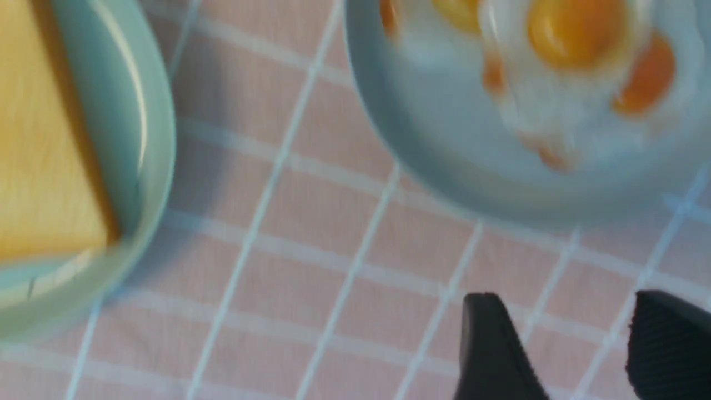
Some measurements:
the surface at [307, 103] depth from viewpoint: 20.3 cm
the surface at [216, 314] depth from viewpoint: 22.0 cm
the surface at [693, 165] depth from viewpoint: 23.6 cm
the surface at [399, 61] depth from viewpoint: 20.2 cm
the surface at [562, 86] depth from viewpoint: 21.3 cm
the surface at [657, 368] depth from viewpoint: 10.4 cm
